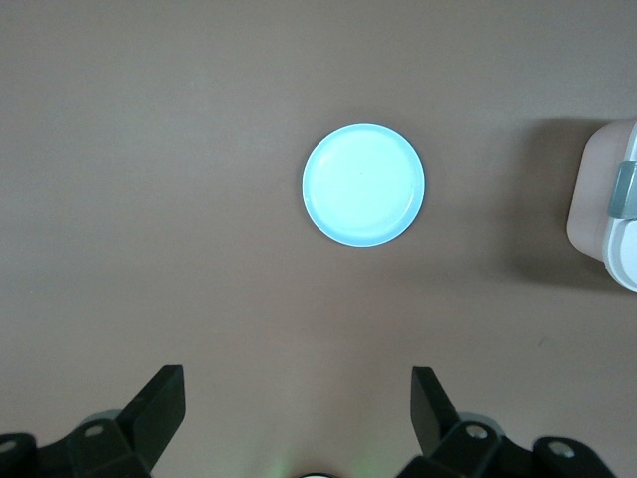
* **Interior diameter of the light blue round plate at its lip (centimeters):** 17.3
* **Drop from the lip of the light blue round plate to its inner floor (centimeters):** 1.2
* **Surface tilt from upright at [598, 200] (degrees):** 8
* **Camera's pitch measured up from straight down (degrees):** 11
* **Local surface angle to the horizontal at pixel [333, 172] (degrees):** 1
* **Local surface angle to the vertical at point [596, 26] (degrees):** 90
